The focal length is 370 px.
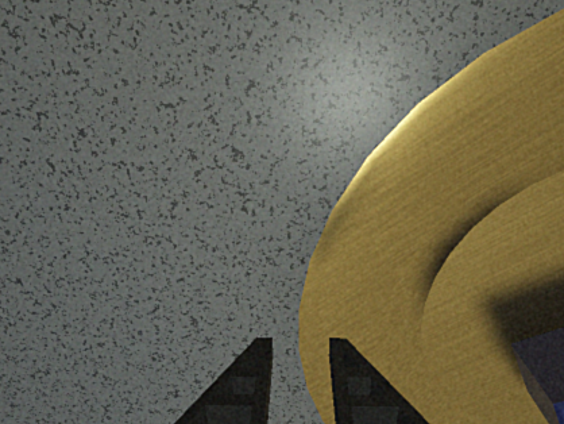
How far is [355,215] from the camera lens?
12.1 centimetres

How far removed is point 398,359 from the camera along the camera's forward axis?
0.152 meters

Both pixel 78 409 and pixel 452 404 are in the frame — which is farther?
pixel 78 409

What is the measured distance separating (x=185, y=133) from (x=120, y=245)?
54 millimetres

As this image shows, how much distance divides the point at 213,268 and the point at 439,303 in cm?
9.1

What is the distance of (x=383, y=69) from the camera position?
0.383 feet

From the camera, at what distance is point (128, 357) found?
17.1 cm

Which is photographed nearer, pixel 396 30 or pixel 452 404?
pixel 396 30

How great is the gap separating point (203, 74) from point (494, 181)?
10.1cm

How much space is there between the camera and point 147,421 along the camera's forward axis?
18.7cm

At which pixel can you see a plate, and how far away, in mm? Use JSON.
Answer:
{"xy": [489, 239], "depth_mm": 132}

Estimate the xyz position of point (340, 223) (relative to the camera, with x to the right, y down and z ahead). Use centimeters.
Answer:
(2.0, 0.4, 12.2)

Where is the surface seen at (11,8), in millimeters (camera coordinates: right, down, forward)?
(-83, -63, 117)

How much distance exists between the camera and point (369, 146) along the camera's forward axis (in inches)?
4.97

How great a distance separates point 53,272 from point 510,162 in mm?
176

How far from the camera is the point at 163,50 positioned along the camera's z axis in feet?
0.390

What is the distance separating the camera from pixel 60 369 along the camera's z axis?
17.6 centimetres
